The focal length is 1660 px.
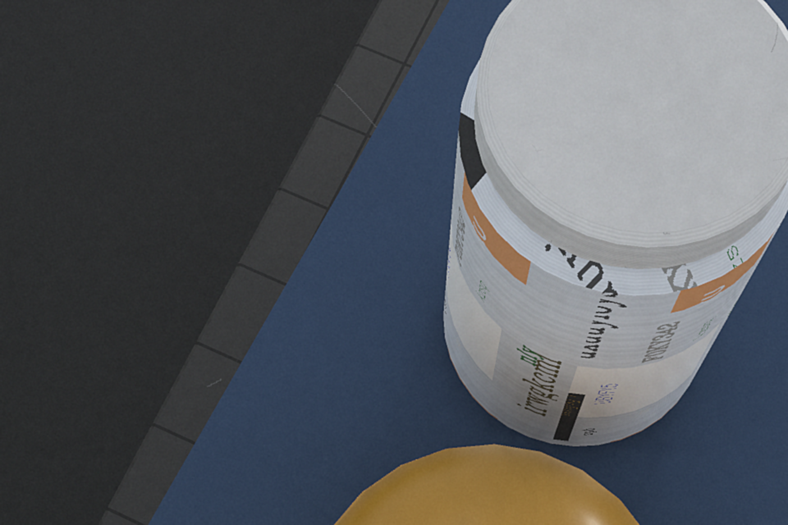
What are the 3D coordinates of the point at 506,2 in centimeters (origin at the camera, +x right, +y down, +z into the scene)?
(3.2, -7.4, 47.0)

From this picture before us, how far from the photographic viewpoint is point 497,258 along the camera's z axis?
1.081 ft

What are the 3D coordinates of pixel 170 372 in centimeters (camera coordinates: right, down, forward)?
(-19.4, 9.5, 143.3)

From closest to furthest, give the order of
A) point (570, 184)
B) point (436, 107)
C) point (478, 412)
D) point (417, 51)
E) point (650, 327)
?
point (570, 184), point (650, 327), point (478, 412), point (436, 107), point (417, 51)

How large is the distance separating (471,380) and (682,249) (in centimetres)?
12.0

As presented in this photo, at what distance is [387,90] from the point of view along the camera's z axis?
83.7 centimetres

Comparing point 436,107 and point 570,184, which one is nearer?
point 570,184

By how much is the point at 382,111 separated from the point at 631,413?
0.46 metres

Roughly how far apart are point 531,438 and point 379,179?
0.08m

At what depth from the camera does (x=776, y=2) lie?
470 millimetres

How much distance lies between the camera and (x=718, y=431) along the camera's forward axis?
42.5 cm

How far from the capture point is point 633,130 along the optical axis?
30.4 cm

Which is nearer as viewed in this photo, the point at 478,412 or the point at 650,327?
the point at 650,327

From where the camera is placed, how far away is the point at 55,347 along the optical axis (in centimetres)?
144.1

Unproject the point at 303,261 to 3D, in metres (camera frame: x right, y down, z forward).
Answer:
(-0.024, 0.000, 0.442)

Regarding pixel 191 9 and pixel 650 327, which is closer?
pixel 650 327

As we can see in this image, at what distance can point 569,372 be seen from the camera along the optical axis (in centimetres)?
36.3

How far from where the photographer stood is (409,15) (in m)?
0.85

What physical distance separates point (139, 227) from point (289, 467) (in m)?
1.08

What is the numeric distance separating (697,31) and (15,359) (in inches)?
47.11

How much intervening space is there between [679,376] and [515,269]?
0.07m

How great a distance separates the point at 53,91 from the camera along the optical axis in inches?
60.28

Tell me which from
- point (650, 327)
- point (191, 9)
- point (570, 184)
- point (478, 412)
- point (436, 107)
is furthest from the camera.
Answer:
point (191, 9)
